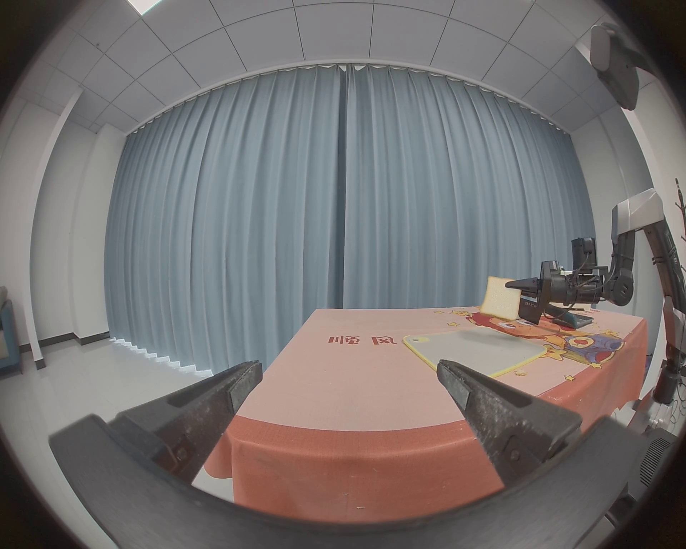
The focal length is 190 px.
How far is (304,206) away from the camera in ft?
3.867

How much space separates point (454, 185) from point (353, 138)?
0.812m

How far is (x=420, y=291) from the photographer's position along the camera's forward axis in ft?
3.906

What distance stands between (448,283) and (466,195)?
67.2 cm

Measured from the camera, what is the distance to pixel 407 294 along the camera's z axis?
3.878 ft

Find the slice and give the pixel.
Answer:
[500,298]

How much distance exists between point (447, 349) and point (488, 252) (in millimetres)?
1287

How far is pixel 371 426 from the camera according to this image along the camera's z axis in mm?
149

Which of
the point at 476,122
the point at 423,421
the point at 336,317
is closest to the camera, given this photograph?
the point at 423,421

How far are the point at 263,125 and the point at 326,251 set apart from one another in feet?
3.896

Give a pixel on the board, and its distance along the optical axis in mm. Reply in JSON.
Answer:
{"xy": [475, 347], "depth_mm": 300}

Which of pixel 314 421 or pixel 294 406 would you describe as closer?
pixel 314 421

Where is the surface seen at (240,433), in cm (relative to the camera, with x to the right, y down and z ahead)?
(-9.7, 15.1, 12.9)

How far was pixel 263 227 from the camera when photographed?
1229mm

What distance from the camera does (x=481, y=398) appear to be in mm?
58

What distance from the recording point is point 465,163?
3.811 ft

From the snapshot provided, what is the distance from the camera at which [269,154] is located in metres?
1.211

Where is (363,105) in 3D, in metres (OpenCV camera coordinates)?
(0.174, -1.359, 1.187)

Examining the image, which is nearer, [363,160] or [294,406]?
[294,406]
